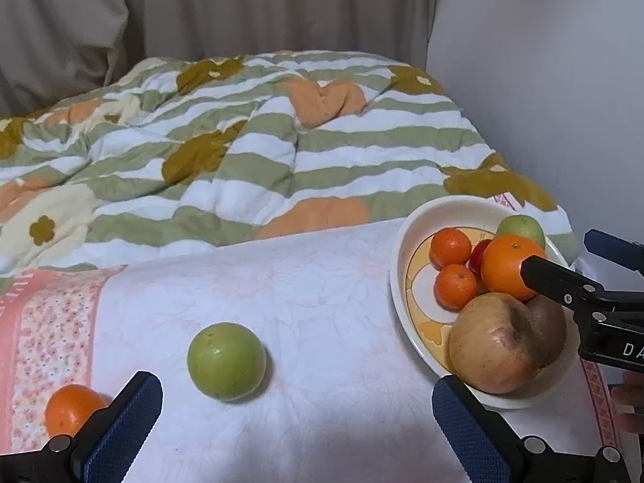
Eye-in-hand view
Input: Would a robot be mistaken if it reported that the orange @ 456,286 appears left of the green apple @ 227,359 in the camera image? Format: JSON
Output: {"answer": "yes"}
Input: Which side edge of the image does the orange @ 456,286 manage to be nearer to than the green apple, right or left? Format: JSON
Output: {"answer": "right"}
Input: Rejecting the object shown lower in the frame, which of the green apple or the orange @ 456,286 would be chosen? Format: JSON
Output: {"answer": "the orange"}
